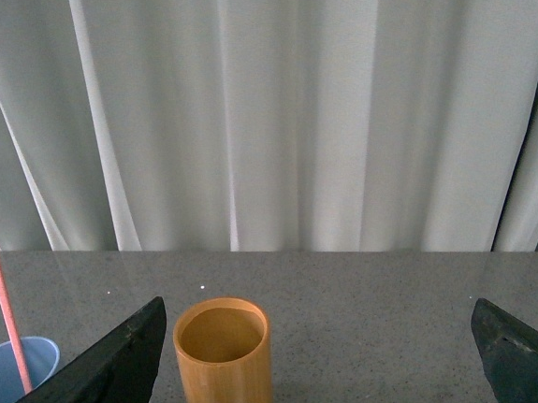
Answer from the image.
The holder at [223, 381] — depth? 290 millimeters
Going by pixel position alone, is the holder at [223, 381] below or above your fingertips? below
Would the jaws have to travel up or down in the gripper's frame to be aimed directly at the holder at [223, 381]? down
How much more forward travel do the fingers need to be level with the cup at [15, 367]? 151 millimeters
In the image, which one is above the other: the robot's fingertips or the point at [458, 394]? the robot's fingertips
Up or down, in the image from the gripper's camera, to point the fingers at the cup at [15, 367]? down
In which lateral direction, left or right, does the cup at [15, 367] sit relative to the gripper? left
